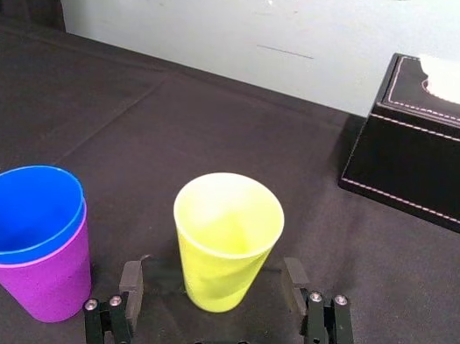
What's the real length of the yellow-green cup at x=228, y=214, longest dimension in inches? Return JSON.

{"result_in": 3.3}

How much distance separates the camera from the purple cup at x=51, y=286 in inches? Return JSON.

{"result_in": 7.5}

Hey, how wide's the yellow-green cup at x=228, y=214 in inches? Return JSON.

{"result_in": 2.3}

Checking: how far is the yellow-green cup at x=228, y=214 from my camera right now in inches? Return JSON.

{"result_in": 9.3}

Is it the blue plastic cup at x=25, y=212 or the black tissue box that's farther from the camera? Return JSON.

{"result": "black tissue box"}

